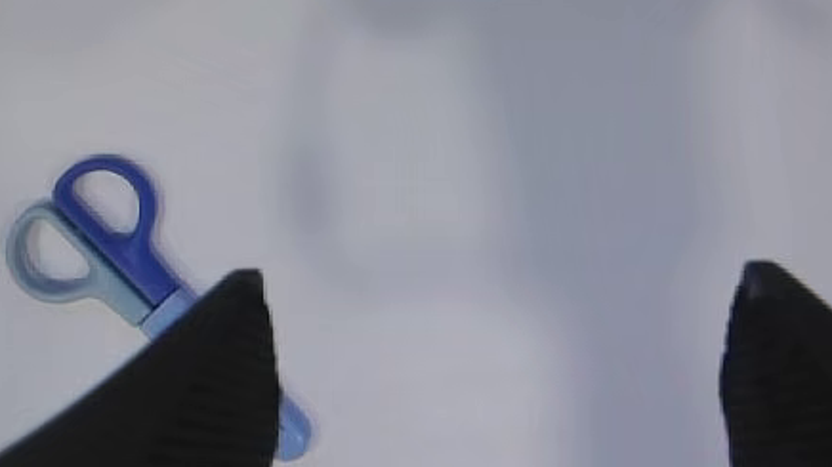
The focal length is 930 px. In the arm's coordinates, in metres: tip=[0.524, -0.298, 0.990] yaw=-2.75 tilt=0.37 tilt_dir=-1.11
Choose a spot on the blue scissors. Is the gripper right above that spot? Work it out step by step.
Blue scissors: pixel (111, 246)
Going straight down, the gripper lands at: (502, 136)
Gap right in the image: about -0.131 m
Gap up in the image: about -0.036 m
Image right, in the arm's axes = (cos(yaw), sin(yaw)) = (cos(-2.75), sin(-2.75)) = (-0.924, -0.382)
Image up, in the arm's axes = (-sin(yaw), cos(yaw)) = (0.382, -0.924)
Move = gap right * image right + gap up * image up = -0.131 * (-0.924, -0.382) + (-0.036) * (0.382, -0.924) = (0.107, 0.083) m
New position = tip + move = (0.524, -0.298) + (0.107, 0.083) = (0.631, -0.215) m
Distance to move = sqrt(0.107^2 + 0.083^2) = 0.135 m
Lined up (within 0.02 m)? 0.135 >= 0.02, so no
